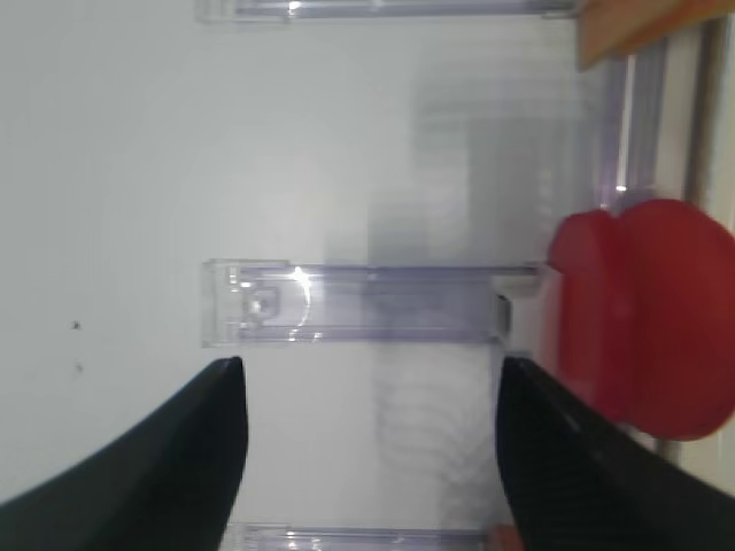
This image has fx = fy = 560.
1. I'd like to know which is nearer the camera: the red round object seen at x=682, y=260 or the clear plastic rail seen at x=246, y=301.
the red round object
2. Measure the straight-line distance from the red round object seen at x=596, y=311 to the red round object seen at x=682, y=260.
34 mm
